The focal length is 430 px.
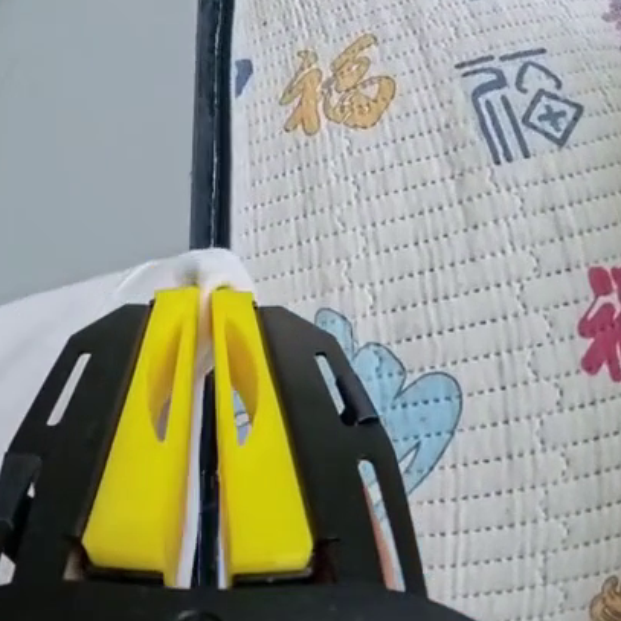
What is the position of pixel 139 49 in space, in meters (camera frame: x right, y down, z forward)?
(-0.126, -0.210, 0.289)

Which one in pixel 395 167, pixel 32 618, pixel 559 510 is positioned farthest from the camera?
pixel 395 167

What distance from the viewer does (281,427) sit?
0.264ft

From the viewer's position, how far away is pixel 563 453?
6.46 inches

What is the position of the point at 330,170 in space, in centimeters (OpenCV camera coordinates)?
(1.2, -7.4, 22.6)

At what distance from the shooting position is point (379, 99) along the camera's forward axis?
22.6 centimetres

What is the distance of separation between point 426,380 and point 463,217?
0.077 meters

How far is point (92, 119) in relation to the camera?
27.8 centimetres

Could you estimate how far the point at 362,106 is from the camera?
0.229 meters

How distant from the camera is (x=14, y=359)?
243mm

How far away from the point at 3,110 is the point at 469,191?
17.24 inches

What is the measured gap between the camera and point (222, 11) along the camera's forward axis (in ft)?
0.900

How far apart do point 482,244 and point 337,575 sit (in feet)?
0.555

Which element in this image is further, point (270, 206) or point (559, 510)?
point (270, 206)

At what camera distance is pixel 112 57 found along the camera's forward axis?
0.296 meters

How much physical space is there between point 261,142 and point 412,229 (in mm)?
104

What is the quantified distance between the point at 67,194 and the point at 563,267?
302 mm

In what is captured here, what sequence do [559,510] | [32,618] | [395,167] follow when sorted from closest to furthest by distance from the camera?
[32,618] < [559,510] < [395,167]

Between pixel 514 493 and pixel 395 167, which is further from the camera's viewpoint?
pixel 395 167

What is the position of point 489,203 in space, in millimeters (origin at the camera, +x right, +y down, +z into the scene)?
(86, -49, 197)

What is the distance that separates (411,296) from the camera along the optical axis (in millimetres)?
200

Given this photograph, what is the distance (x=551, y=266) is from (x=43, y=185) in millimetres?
332

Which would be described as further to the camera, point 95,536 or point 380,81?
point 380,81
